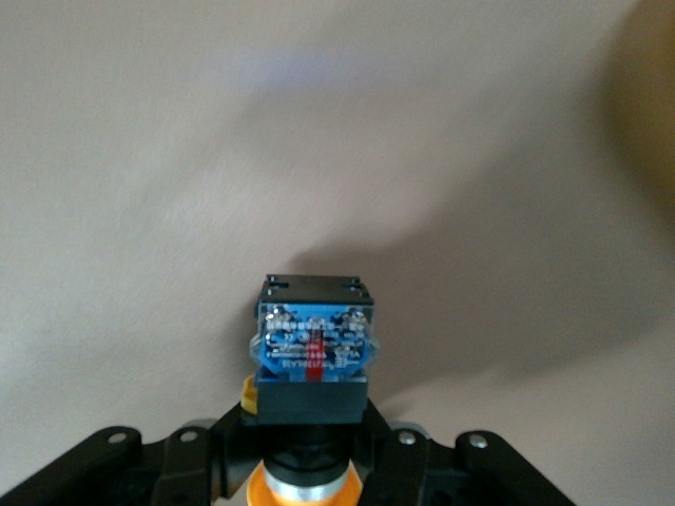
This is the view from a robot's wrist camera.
[request] How far is the button @ (x=315, y=352) from where the picture was taken?
[1] 114 millimeters
[2] 1002 millimeters
[3] 486 millimeters
[4] 235 millimeters
[reply] 1
[request] How far from the camera would you say the spot at (x=558, y=400) is?
[1] 270 millimeters
[2] 165 millimeters
[reply] 2
[request] Camera-to-spot at (x=465, y=377) range?
[1] 293 millimeters
[2] 164 millimeters
[3] 92 millimeters
[reply] 2
[request] Depth to the spot at (x=448, y=329), please.
[1] 338 millimeters
[2] 159 millimeters
[3] 75 millimeters
[4] 719 millimeters
[reply] 2
[request] Which is at a greater distance from the camera, the spot at (x=196, y=32) or the spot at (x=564, y=381)?
[1] the spot at (x=196, y=32)
[2] the spot at (x=564, y=381)
[reply] 2
[request] Estimate the camera's range to the spot at (x=88, y=451).
[1] 164 millimeters
[2] 272 millimeters
[3] 99 millimeters
[reply] 3
[request] Compute the depth of the spot at (x=59, y=357) in camera coordinates.
[1] 343 millimeters
[2] 173 millimeters
[3] 123 millimeters
[4] 244 millimeters
[reply] 2
